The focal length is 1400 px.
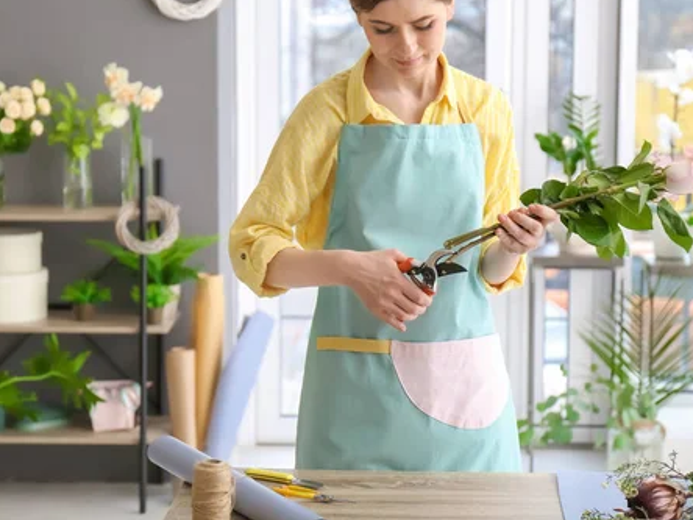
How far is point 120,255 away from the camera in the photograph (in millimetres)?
4459

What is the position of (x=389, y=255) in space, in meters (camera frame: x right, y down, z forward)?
(0.07, -0.01, 2.12)

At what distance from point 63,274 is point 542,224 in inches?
115

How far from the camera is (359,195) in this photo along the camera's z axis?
2293 millimetres

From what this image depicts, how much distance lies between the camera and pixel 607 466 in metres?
4.79

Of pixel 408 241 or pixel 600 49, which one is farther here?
pixel 600 49

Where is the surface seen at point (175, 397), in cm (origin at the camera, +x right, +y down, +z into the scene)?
(-54, 43, 438)

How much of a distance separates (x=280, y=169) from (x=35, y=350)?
2.70 m

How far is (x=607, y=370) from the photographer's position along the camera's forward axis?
16.5ft

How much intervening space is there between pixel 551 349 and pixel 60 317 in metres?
1.80

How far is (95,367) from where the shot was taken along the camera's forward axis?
471 centimetres

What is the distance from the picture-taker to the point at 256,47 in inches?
198

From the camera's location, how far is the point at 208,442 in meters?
4.41

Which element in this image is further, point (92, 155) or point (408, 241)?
point (92, 155)

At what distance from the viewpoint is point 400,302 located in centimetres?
210

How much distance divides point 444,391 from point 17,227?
2796mm

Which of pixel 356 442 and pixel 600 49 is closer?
pixel 356 442

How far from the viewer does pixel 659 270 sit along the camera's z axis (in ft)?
14.9

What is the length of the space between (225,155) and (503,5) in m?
1.16

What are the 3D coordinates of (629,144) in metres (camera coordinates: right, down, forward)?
(1.01, -0.41, 4.96)

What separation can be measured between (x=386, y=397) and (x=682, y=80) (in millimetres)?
2736
